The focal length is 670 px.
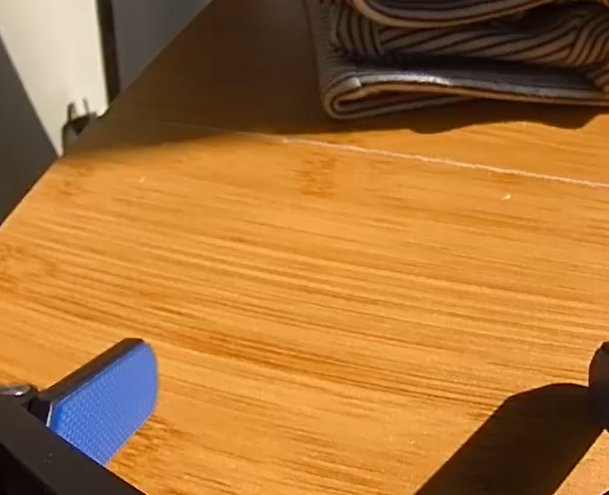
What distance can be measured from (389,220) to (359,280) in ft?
0.081

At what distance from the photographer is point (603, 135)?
0.712 feet

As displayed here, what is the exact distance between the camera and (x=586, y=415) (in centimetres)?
14.3

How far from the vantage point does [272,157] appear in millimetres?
217

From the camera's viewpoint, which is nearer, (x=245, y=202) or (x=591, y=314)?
(x=591, y=314)

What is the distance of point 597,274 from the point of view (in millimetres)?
173

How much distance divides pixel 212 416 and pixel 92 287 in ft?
0.180

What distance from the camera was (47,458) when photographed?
81mm

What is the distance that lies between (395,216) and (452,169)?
29mm

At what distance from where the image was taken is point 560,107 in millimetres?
229

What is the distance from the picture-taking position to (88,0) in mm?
574

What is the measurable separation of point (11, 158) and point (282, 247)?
1.510 ft

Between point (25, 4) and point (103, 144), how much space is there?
0.368 m

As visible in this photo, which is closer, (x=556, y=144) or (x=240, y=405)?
(x=240, y=405)

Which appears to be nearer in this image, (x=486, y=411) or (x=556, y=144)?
(x=486, y=411)

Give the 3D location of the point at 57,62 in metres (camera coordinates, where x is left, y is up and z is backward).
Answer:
(0.229, 0.163, -0.569)

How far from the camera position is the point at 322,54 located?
0.239 meters

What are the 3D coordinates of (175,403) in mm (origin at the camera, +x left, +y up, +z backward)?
(30, -37, -153)

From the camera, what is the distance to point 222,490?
138 mm

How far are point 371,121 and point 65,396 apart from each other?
6.07 inches

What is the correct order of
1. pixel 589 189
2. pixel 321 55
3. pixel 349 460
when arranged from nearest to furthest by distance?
pixel 349 460, pixel 589 189, pixel 321 55

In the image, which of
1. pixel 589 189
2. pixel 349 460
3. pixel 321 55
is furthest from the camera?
pixel 321 55

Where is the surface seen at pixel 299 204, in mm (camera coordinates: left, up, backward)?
(2, 13, -201)
